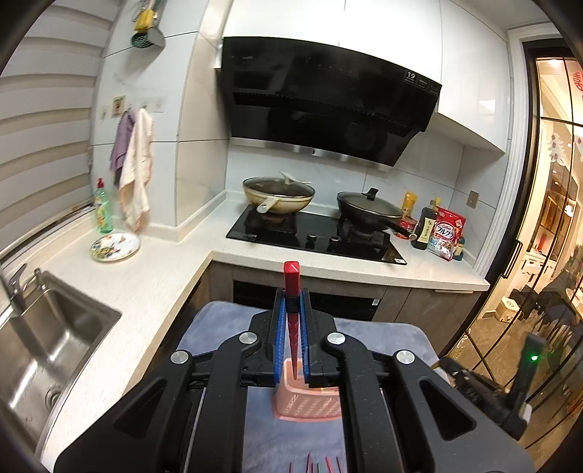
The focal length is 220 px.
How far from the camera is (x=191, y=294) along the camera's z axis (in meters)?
0.605

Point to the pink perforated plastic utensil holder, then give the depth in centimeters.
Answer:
(309, 402), 28.8 centimeters

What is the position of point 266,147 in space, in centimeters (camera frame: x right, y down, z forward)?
(-13.3, -46.7, 110.7)

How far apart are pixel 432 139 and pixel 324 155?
0.713m

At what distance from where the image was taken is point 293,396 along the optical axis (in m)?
0.280

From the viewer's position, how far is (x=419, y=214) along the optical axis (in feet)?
4.199

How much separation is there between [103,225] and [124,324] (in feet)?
1.747

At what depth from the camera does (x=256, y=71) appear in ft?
2.265

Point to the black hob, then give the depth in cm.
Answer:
[316,236], 89.5 cm

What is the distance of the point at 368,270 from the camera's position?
2.599ft

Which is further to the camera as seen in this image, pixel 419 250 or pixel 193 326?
pixel 419 250

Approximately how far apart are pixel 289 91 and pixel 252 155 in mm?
491

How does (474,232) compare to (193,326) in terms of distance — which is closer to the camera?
(193,326)

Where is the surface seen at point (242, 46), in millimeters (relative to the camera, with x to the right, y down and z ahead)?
(-187, -717, 604)

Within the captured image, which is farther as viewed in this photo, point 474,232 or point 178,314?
point 474,232

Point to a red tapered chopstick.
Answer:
(291, 287)

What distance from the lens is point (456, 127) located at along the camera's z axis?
2.533 ft

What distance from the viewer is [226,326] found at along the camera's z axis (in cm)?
52.5

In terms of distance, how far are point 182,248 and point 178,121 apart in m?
0.429

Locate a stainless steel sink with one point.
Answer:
(47, 349)

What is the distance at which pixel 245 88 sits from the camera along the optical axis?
746mm
